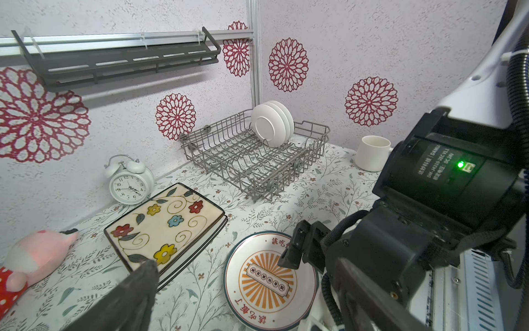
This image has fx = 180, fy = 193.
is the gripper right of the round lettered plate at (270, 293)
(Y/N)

N

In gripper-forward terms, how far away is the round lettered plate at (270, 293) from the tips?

5.6 in

